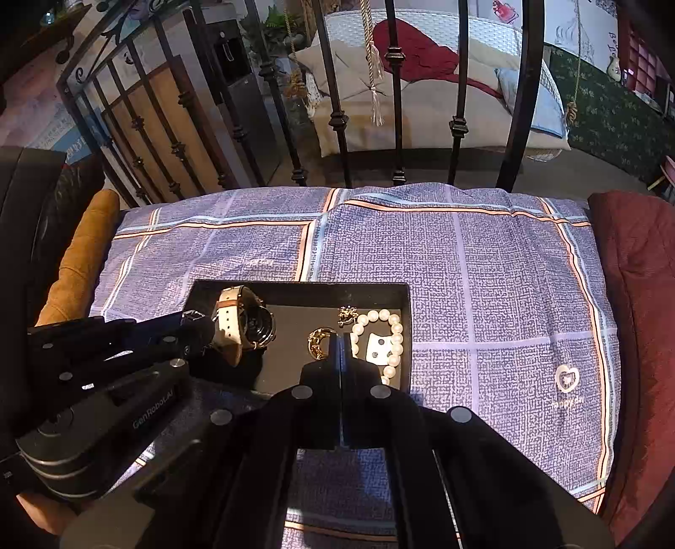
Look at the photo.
<question>Report the depth value at the purple cover at 485,296.</question>
<answer>21.5 centimetres</answer>
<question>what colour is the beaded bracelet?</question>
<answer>Pearly white</answer>
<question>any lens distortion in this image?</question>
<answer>Yes, wide-angle fisheye distortion</answer>
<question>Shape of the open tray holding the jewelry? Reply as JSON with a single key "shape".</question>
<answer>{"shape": "rectangular"}</answer>
<question>Please verify whether the lens is less than 40 centimetres from the white earring card at 376,346. (yes/no)</question>
<answer>Yes</answer>
<question>The black jewelry tray at 295,287 is how far from the purple cover at 485,296?</question>
<answer>17.4 centimetres</answer>
<question>What's the depth of the small gold brooch at 348,315 in this frame?</question>
<answer>22.4 centimetres</answer>
